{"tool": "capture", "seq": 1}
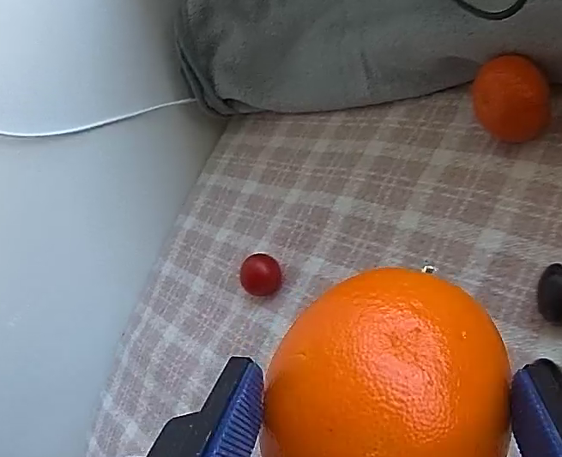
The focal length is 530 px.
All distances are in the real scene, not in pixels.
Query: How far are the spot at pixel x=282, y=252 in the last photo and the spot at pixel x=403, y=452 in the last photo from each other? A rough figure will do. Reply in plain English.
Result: Approximately 23 cm.
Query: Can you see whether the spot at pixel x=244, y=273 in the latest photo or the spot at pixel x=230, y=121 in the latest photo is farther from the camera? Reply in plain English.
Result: The spot at pixel x=230, y=121 in the latest photo, by depth.
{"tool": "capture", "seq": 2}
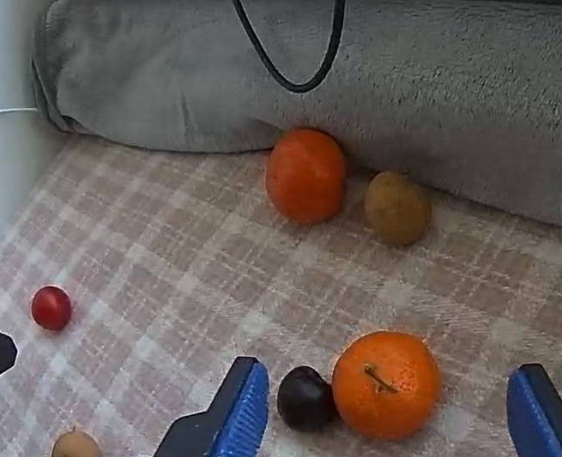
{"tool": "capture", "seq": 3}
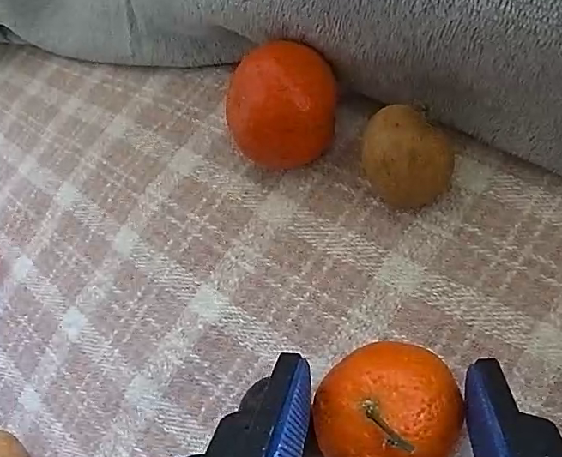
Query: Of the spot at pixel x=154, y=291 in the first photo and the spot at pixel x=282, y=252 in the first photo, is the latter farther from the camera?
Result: no
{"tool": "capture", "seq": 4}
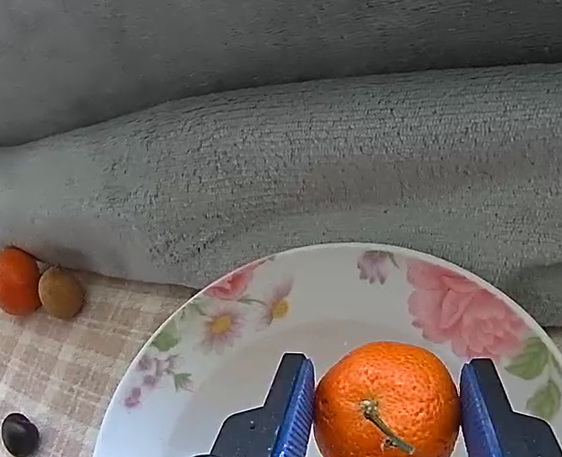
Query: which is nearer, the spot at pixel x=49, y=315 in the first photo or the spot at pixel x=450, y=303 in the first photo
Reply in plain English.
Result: The spot at pixel x=450, y=303 in the first photo is nearer the lens.
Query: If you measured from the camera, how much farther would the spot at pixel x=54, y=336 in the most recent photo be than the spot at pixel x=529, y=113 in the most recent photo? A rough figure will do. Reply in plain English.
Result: Looks like 15 cm.
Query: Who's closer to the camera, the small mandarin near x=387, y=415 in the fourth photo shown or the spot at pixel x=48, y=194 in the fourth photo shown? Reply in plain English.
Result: I'd say the small mandarin near x=387, y=415 in the fourth photo shown.
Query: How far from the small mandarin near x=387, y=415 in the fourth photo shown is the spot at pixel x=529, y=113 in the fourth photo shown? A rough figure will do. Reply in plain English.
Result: The distance is about 10 cm.
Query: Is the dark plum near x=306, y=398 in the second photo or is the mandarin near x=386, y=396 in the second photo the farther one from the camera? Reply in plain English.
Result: The dark plum, it's more distant.
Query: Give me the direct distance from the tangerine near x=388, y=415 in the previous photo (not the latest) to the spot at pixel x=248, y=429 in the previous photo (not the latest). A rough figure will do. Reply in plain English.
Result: 3 cm or so.
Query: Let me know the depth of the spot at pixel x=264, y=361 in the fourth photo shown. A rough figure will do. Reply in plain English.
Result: Estimated at 20 cm.
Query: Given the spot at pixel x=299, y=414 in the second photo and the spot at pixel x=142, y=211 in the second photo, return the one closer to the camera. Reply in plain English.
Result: The closer one is the spot at pixel x=299, y=414 in the second photo.
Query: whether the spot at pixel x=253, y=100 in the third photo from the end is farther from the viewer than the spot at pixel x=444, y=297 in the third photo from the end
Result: yes
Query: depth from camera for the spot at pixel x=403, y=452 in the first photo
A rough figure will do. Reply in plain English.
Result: Maybe 10 cm.
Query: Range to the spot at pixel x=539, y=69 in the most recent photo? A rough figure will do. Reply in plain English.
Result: Roughly 14 cm from the viewpoint.
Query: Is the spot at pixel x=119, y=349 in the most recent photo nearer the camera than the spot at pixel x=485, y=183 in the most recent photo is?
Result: no
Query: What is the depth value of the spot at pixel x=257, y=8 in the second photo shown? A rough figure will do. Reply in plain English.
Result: The depth is 25 cm.
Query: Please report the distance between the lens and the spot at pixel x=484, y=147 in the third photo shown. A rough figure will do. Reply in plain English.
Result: The camera is 16 cm from the spot at pixel x=484, y=147 in the third photo shown.
